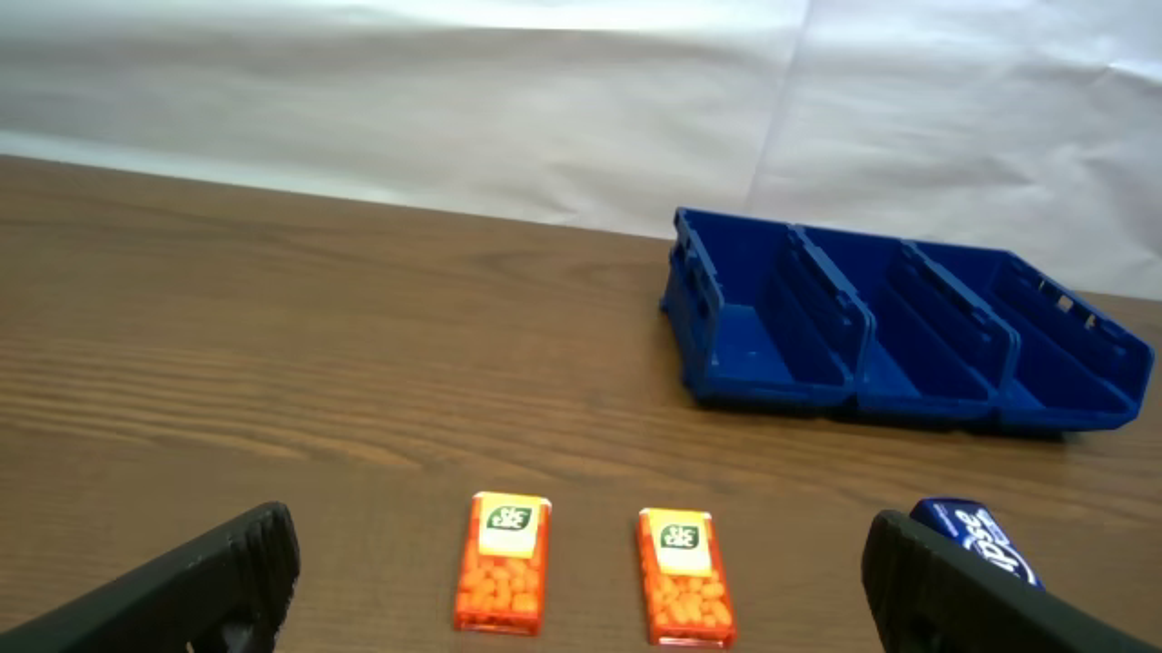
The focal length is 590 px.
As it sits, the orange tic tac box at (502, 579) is 1.5 cm tall.
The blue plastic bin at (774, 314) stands 8.2 cm high.
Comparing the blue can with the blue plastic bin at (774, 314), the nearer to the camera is the blue can.
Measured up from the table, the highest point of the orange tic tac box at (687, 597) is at 1.6 cm.
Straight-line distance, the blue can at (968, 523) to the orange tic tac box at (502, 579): 24.3 cm.
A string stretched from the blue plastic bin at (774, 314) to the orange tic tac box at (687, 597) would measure 27.5 cm.
